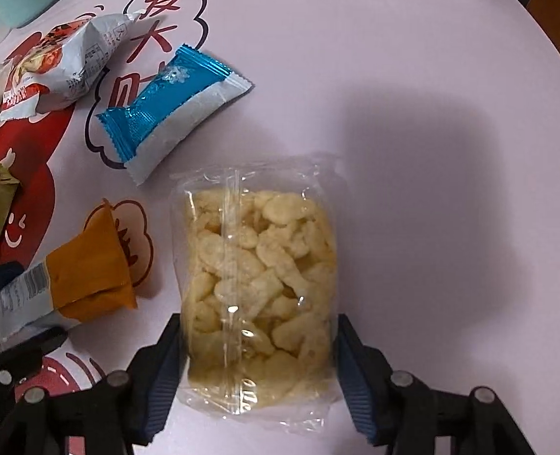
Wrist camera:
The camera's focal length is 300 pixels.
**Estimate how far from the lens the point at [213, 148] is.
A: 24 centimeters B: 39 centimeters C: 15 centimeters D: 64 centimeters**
C

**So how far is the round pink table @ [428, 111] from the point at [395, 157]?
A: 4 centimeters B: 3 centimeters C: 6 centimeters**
A

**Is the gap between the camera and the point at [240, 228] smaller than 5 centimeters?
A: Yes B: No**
B

